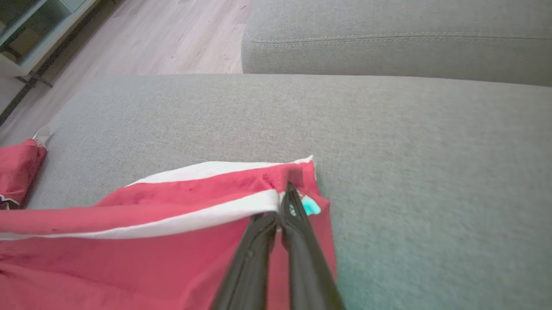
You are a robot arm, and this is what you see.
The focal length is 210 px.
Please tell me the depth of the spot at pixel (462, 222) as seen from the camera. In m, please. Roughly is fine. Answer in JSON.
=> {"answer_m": 0.14}
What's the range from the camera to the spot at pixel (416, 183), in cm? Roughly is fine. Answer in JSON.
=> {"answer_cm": 16}
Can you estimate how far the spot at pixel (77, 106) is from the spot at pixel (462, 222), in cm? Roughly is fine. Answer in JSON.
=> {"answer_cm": 59}
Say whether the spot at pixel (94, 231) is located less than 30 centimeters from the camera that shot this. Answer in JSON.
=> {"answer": true}
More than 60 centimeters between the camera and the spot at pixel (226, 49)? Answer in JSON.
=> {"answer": true}
